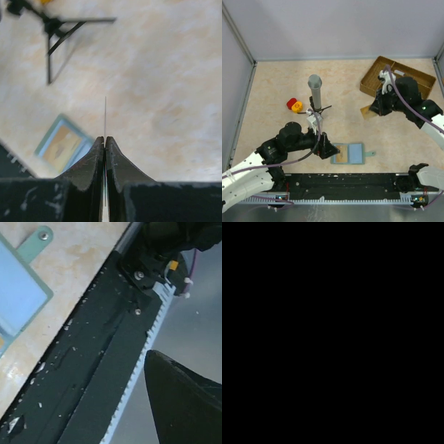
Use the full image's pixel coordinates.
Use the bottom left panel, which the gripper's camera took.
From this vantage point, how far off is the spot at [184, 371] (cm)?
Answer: 11.9 cm
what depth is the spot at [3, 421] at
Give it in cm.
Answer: 29.4 cm
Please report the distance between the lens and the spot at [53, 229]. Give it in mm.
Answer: 372 mm
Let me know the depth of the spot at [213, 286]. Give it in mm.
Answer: 622 mm
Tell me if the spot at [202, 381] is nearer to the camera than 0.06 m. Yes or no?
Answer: no
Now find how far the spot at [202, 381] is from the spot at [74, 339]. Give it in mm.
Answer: 270 mm
